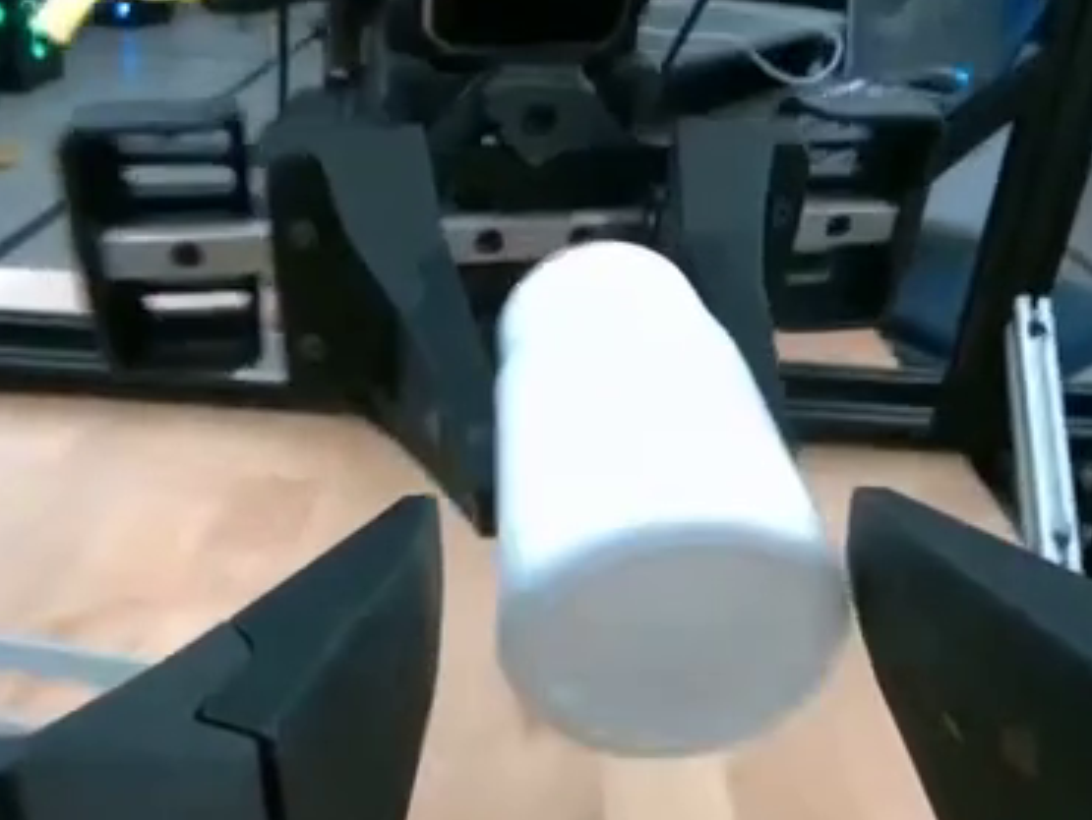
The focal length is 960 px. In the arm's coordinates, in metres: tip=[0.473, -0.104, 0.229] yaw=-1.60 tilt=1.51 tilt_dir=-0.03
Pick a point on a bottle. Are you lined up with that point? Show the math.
Bottle: at (671, 576)
Where the gripper would land if lowered vertically: (639, 522)
Gap right in the picture ≈ 0.003 m
Gap up in the picture ≈ -0.006 m
Picture right, in the arm's axes = (cos(yaw), sin(yaw)) = (cos(-1.60), sin(-1.60)) = (-0.029, -1.000)
Picture up, in the arm's axes = (-sin(yaw), cos(yaw)) = (1.000, -0.029)
Move = gap right × picture right + gap up × picture up = 0.003 × (-0.029, -1.000) + (-0.006) × (1.000, -0.029) = (-0.006, -0.003) m
New position = tip + move = (0.473, -0.104) + (-0.006, -0.003) = (0.467, -0.107) m
Length of the move = √((-0.006)² + (-0.003)²) = 0.007 m
Lined up (within 0.02 m)? 0.007 < 0.02, so yes
